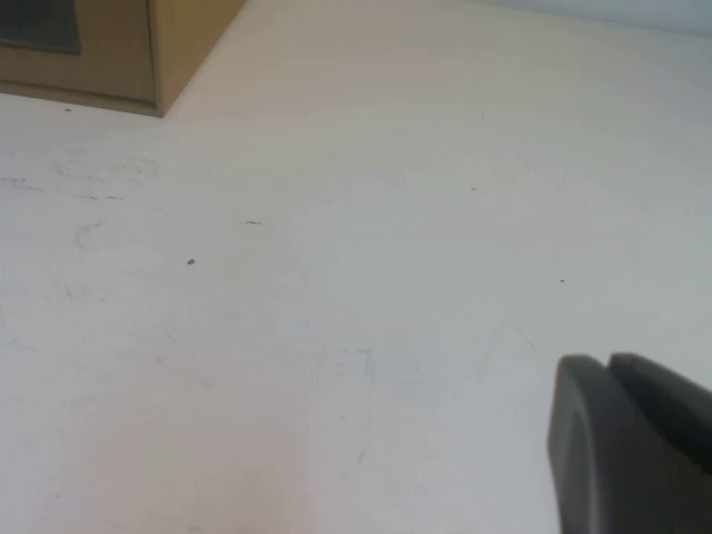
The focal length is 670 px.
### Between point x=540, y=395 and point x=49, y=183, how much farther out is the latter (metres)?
approx. 0.080m

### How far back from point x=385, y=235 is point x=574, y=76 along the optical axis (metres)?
approx. 0.193m

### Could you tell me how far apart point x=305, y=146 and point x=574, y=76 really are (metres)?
approx. 0.265m

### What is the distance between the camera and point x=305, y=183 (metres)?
approx. 0.401m

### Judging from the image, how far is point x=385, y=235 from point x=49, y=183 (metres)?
approx. 0.187m

